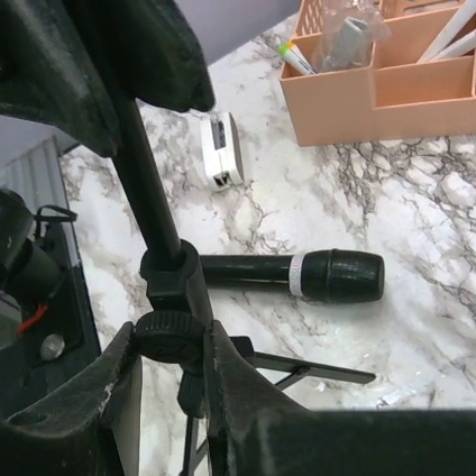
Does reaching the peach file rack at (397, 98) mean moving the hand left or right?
Right
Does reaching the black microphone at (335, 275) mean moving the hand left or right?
Right
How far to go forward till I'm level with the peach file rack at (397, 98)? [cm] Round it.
Around 32 cm
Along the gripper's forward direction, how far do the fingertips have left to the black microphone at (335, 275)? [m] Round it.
Around 0.14 m
